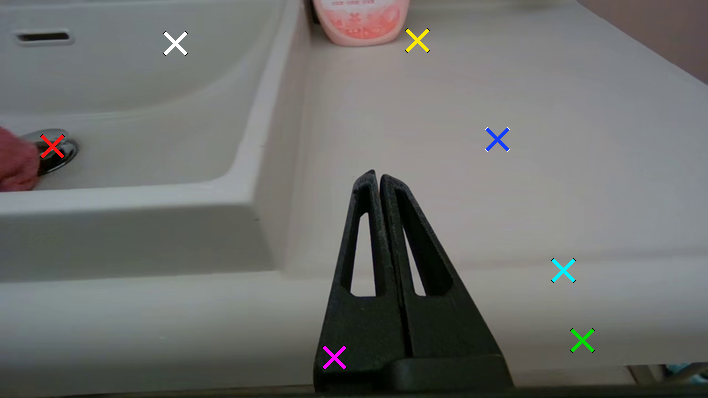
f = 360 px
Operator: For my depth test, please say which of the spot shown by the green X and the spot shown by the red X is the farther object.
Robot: the spot shown by the red X
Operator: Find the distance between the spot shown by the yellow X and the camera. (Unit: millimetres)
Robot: 407 millimetres
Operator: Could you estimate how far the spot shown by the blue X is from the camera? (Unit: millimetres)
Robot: 283 millimetres
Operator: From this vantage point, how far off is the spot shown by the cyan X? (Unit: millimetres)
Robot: 193 millimetres
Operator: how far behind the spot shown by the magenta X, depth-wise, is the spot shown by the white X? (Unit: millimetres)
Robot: 336 millimetres
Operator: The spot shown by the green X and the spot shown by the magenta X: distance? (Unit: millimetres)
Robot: 180 millimetres
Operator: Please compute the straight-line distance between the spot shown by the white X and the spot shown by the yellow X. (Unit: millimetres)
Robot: 276 millimetres
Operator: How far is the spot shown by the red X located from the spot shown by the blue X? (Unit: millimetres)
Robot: 451 millimetres
